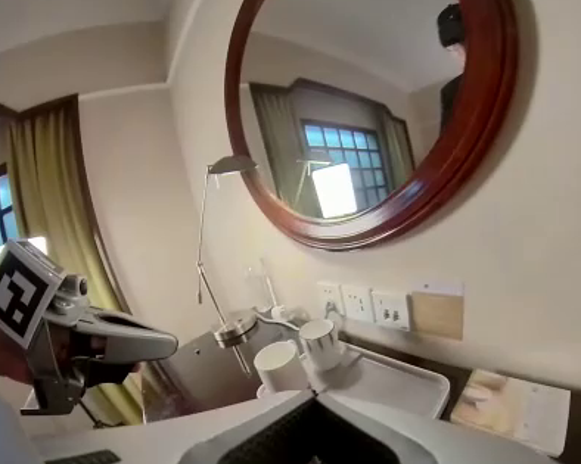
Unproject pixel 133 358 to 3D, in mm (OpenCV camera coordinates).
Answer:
(-142, 104, 155)

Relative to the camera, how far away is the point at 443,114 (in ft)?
0.89

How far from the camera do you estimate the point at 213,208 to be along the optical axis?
3.900 feet

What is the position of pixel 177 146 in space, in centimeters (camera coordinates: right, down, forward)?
(-73.6, -57.5, 139.6)

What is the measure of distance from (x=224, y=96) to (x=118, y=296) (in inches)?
45.34

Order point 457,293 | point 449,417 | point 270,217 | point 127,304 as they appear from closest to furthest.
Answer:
1. point 449,417
2. point 457,293
3. point 270,217
4. point 127,304

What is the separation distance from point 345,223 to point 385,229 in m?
0.10

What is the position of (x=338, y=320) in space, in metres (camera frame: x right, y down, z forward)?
(0.135, 0.250, 0.584)

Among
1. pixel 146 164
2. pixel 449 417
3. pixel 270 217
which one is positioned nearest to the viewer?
pixel 449 417

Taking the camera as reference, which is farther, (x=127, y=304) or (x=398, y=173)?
(x=127, y=304)

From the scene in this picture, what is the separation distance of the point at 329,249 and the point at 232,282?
88.4cm

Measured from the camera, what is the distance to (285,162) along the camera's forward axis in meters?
0.60

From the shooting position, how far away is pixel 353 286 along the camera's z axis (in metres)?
0.51

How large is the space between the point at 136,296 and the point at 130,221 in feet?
1.44

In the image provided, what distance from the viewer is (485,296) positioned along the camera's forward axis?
0.873 feet

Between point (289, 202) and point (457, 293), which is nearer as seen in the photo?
point (457, 293)

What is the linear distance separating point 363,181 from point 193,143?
109.7 centimetres

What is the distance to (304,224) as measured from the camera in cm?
57.6

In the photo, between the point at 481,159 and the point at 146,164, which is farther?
the point at 146,164

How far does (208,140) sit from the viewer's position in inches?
39.96

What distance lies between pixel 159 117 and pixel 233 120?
38.35 inches

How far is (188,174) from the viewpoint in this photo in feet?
4.64

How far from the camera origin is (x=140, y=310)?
1144mm
